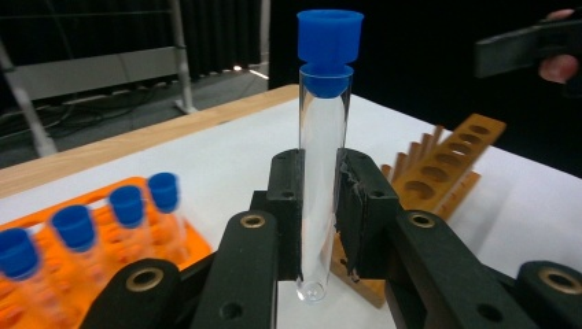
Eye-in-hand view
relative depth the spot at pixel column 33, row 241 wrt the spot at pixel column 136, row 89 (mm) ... -1953
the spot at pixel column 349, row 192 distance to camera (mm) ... 82
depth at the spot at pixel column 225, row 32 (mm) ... 2319
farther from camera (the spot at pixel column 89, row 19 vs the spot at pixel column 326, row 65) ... spot at pixel column 89, row 19
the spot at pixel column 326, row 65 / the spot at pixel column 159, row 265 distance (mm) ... 55
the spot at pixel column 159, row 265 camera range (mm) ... 61
